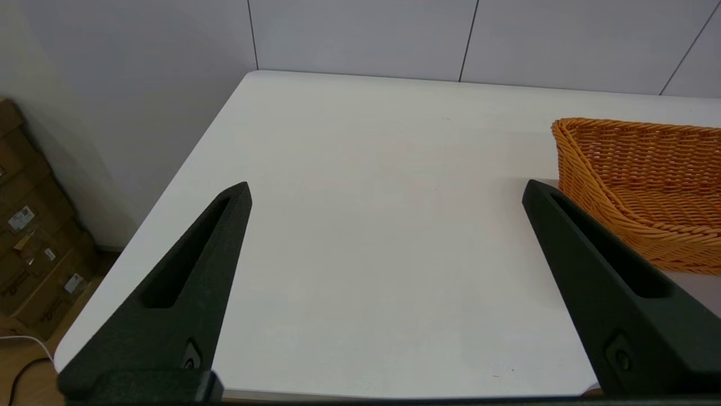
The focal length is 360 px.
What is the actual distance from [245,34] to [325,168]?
1.204ft

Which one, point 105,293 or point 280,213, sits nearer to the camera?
point 105,293

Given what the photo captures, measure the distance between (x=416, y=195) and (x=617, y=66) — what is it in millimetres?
535

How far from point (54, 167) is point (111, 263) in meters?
0.38

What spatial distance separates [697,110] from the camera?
692 millimetres

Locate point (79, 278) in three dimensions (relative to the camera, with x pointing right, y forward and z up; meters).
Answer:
(-0.893, 1.121, -0.219)

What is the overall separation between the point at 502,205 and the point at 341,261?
22.0 centimetres

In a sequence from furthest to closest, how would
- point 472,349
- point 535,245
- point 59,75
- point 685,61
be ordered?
1. point 59,75
2. point 685,61
3. point 535,245
4. point 472,349

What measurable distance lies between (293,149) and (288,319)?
10.39 inches

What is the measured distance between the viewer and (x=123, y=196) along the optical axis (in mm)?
1003

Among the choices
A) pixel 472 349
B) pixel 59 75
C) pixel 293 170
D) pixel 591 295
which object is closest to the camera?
pixel 591 295

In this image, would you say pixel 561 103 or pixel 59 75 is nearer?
pixel 561 103

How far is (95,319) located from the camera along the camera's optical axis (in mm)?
308

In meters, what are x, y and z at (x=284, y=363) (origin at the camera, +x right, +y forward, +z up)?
(-0.066, 0.293, -0.126)

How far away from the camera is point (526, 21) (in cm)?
63.1

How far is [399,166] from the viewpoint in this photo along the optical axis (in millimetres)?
498

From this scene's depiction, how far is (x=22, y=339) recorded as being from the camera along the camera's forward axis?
39.14 inches

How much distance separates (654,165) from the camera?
461mm

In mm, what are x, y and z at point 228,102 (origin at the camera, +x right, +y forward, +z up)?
(-227, 600, 175)

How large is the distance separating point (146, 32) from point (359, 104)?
434mm

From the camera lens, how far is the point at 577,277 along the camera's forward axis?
93mm

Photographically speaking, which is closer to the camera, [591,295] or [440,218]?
[591,295]

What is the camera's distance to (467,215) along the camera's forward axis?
437 millimetres
